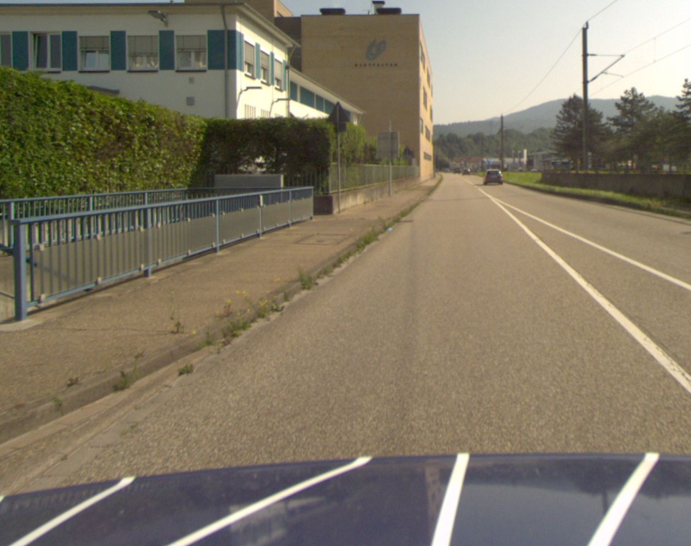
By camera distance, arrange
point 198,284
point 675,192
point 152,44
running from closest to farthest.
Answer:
point 198,284, point 675,192, point 152,44

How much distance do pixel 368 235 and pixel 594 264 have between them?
216 inches

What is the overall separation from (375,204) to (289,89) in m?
9.25

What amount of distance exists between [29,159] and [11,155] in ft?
1.33

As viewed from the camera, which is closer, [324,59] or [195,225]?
[195,225]

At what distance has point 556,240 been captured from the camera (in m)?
11.9

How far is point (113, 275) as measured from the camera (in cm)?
785

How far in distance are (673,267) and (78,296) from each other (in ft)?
27.1

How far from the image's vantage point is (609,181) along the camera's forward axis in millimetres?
25087

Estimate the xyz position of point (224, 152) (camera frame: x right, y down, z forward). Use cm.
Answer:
(-376, -397, 1904)

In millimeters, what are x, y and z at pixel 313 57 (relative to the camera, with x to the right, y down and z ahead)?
(-3320, -23198, 59864)

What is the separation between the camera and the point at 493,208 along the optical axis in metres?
22.1

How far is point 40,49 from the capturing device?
2900cm

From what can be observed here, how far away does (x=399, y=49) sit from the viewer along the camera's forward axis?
57869 mm

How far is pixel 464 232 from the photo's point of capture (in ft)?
47.8

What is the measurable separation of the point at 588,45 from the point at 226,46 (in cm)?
2098

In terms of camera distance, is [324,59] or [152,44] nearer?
[152,44]

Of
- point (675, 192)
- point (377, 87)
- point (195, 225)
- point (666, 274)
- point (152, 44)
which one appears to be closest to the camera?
point (666, 274)

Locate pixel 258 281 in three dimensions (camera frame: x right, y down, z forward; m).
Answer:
(-1.18, 0.08, 8.82)

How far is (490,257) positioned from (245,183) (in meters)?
9.42

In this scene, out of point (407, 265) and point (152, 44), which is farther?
point (152, 44)

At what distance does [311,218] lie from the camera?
17.0 m

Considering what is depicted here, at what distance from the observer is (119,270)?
7955 mm
